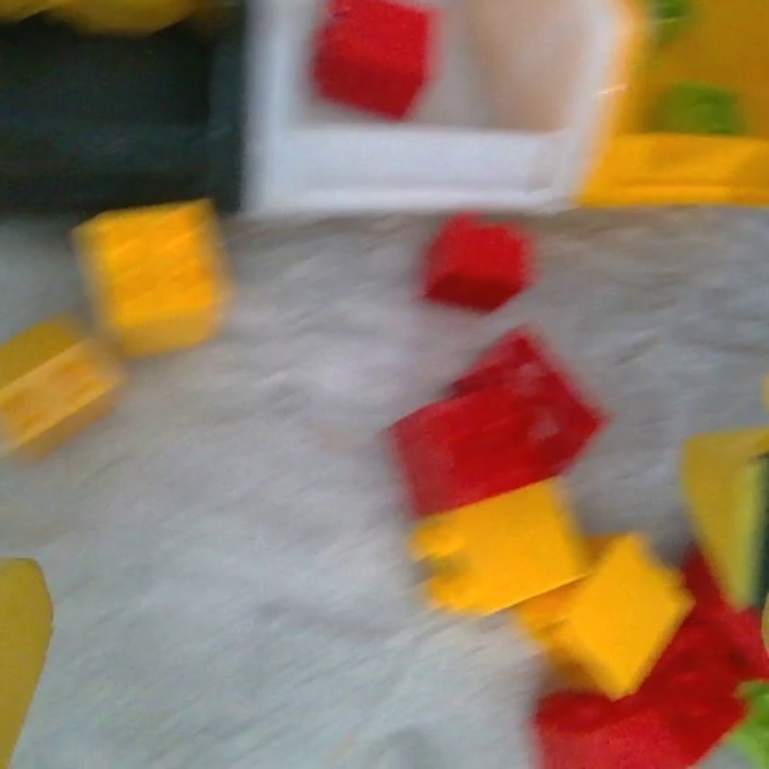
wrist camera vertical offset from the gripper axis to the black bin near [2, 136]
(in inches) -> 1.4 inches up.
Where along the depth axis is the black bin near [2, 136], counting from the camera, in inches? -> 7.7 inches.
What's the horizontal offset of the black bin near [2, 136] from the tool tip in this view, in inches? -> 4.3 inches left.
